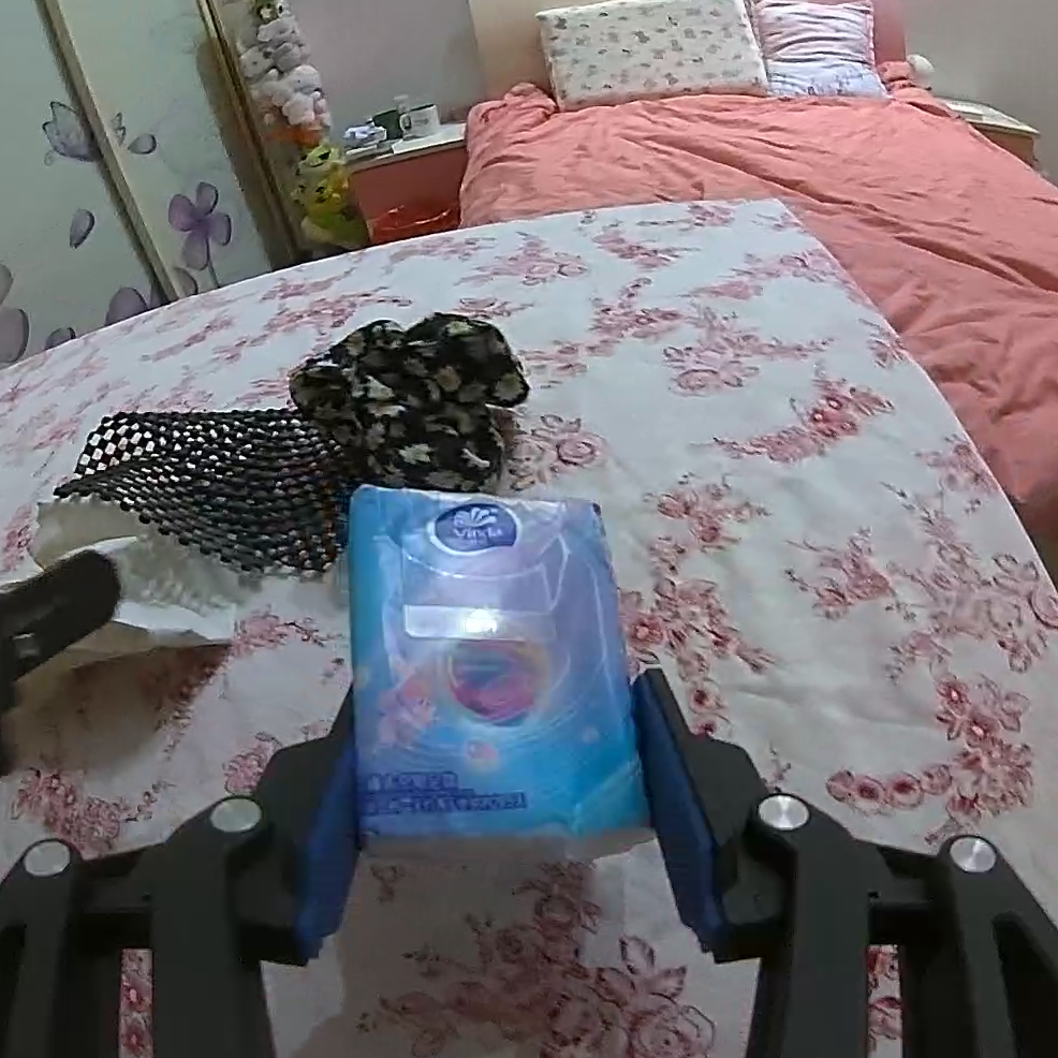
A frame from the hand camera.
From this photo, how wide is the blue tissue pack seen at x=495, y=724? Answer in centimeters. Number only.
Answer:
4.7
Report the depth value at the blue tissue pack seen at x=495, y=724. Answer in centimeters. Number only.
Answer:
10.5
